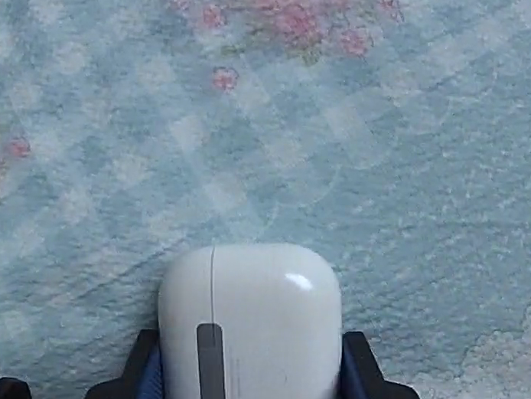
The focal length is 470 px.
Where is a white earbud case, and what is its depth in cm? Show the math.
Location: (251, 354)
Opposite edges: (162, 360), (341, 353)
Size in pixels = √((341 - 162)² + (360 - 353)²) = 179 px
True size ≈ 4.3 cm
Depth = focal length · true size / size in pixels = 470 · 4.3 / 179 = 11.3 cm
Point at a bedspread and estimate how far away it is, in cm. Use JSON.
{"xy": [247, 8], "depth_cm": 11.7}
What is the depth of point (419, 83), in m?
0.12
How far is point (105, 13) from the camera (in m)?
0.12
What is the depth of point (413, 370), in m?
0.12
